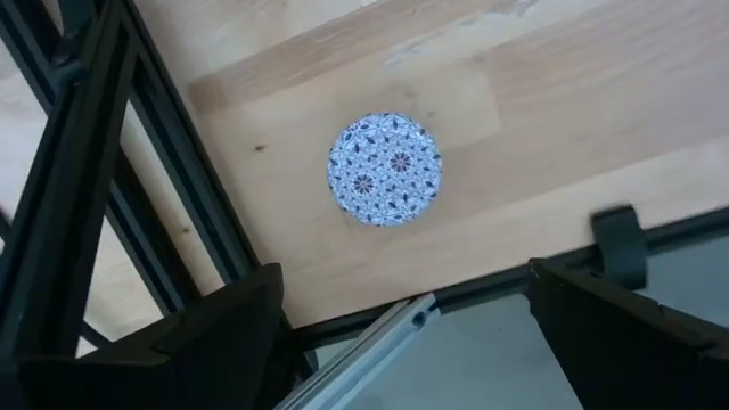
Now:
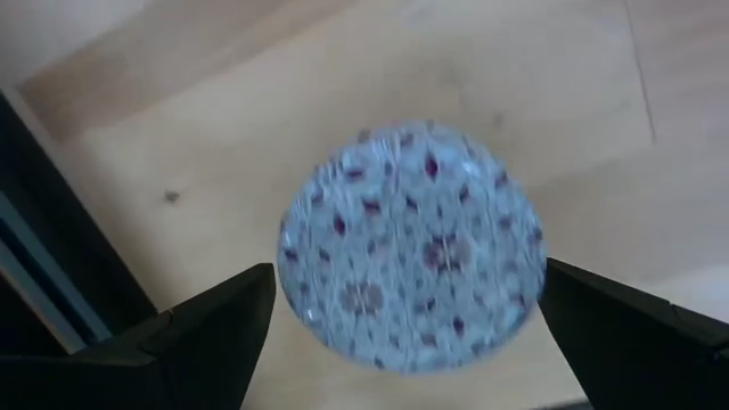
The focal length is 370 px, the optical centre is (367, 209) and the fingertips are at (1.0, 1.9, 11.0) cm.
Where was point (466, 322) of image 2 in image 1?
[408, 196]
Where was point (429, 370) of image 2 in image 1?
[392, 221]
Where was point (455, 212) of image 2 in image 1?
[404, 143]
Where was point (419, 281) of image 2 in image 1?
[389, 176]
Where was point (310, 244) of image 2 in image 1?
[343, 157]
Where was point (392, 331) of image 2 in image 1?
[376, 201]
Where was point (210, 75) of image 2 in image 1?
[289, 85]
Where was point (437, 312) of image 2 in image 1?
[396, 191]
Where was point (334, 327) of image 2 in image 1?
[350, 199]
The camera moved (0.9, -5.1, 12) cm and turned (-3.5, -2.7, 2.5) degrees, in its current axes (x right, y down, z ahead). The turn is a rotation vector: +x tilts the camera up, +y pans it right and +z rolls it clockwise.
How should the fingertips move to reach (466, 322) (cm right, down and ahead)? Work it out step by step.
Match in image 1: (408, 196)
Lens distortion: small
Corrected for the turn = (408, 196) rotated by (3.5, 2.7, -2.5) degrees = (425, 171)
Shift in y = 171 - 322 = -151 px
Pixels from centre = 171 - 209 = -38 px
Depth = (focal length * move down - pixels from centre * move ahead) / shift = (370 * (-5.1) - (-38) * 12) / (-151) = (-1887 - (-456)) / (-151) = -1431 / (-151) = 9.5 cm
Right of the camera = (x - centre x) * depth / focal length = (466 - 367) * 9.5 / 370 = 2.5 cm
Down from the camera = (y - centre y) * depth / focal length = (322 - 209) * 9.5 / 370 = 2.9 cm
From the fingertips = (right, down, depth) - fingertips = (2.5, 2.9, 9.5) - (1.0, 1.9, 11.0) = (1.5, 1.0, -1.5) cm
Would closing now pinch that exact spot? yes
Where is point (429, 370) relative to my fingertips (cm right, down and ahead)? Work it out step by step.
Match in image 1: (392, 221)
Lens distortion: small
Corrected for the turn = (392, 221) rotated by (3.5, 2.7, -2.5) degrees = (410, 197)
Shift in y = 197 - 370 = -173 px
Pixels from centre = 197 - 209 = -12 px
Depth = (focal length * move down - pixels from centre * move ahead) / shift = (370 * (-5.1) - (-12) * 12) / (-173) = (-1887 - (-144)) / (-173) = -1743 / (-173) = 10.1 cm
Right of the camera = (x - centre x) * depth / focal length = (429 - 367) * 10.1 / 370 = 1.7 cm
Down from the camera = (y - centre y) * depth / focal length = (370 - 209) * 10.1 / 370 = 4.4 cm
From the fingertips = (right, down, depth) - fingertips = (1.7, 4.4, 10.1) - (1.0, 1.9, 11.0) = (0.7, 2.5, -0.9) cm
Would closing now pinch that exact spot? no
